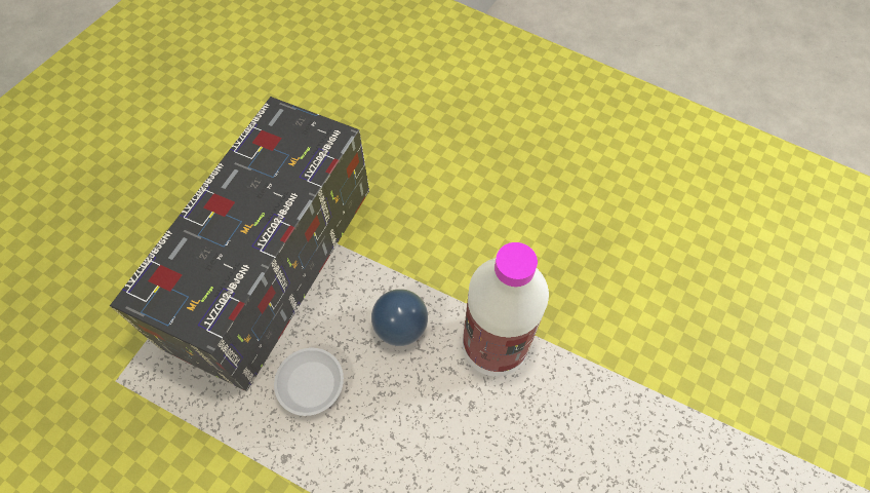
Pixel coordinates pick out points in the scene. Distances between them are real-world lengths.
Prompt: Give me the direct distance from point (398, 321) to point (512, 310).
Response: roughly 0.13 m

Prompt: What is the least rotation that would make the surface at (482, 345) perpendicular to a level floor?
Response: roughly 0 deg

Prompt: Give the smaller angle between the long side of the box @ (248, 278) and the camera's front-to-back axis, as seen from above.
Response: roughly 25 deg

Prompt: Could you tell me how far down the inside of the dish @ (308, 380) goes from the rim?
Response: roughly 0.01 m

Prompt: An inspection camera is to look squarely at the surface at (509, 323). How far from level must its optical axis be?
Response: roughly 28 deg

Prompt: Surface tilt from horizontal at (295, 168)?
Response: roughly 0 deg

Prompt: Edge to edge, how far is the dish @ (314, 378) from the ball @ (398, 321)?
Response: roughly 0.04 m

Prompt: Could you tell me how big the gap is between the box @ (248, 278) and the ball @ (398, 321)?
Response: roughly 0.08 m

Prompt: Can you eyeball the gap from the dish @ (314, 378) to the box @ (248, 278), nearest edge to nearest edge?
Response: roughly 0.02 m

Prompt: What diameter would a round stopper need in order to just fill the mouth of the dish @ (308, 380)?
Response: roughly 0.06 m

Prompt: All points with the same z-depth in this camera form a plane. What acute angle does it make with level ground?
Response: roughly 29 deg

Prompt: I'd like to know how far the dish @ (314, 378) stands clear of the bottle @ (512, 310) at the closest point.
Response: roughly 0.12 m

